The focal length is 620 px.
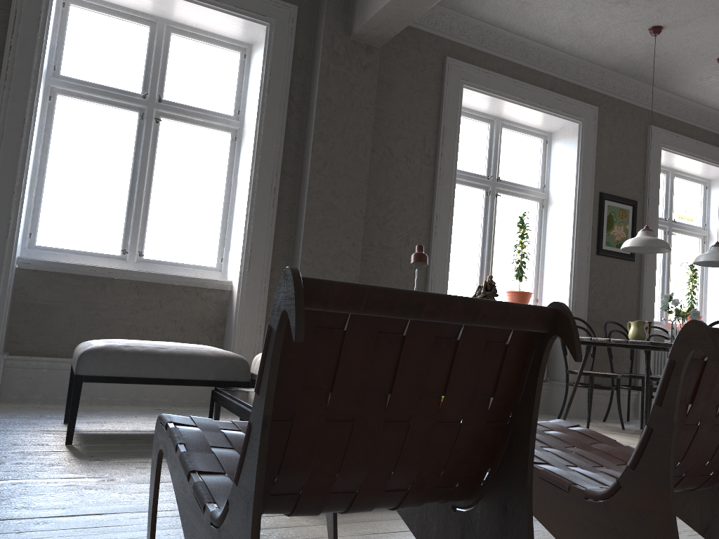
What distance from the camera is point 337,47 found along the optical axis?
456 centimetres

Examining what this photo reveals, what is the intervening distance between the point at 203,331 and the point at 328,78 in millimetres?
2029

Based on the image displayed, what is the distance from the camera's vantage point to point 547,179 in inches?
245

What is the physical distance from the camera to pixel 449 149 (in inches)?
204

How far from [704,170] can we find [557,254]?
2449 mm

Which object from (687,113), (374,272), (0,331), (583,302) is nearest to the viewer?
(0,331)

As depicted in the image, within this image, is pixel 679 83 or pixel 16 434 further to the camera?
pixel 679 83

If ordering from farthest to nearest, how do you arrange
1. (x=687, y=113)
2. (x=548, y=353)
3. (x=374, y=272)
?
(x=687, y=113) → (x=374, y=272) → (x=548, y=353)

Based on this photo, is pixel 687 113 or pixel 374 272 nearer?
pixel 374 272

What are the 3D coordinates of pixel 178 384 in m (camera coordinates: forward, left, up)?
(3.07, 1.02, -0.57)

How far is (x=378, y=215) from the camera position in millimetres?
4879

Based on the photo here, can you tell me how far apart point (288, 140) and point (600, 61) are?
10.3 feet

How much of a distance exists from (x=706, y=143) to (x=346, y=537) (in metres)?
6.53

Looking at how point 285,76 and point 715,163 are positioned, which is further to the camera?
point 715,163

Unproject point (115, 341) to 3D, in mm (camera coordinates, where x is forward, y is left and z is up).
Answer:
(3131, 1364, -362)

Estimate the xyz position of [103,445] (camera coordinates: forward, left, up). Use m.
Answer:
(2.89, 1.32, -0.82)

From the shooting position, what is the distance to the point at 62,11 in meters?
4.25

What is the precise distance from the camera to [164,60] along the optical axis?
456 cm

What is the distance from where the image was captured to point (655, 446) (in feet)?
4.23

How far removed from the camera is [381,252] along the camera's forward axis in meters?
4.88

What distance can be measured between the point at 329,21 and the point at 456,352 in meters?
4.04

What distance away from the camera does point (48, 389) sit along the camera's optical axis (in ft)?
12.9

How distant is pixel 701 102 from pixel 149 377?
6.10 m
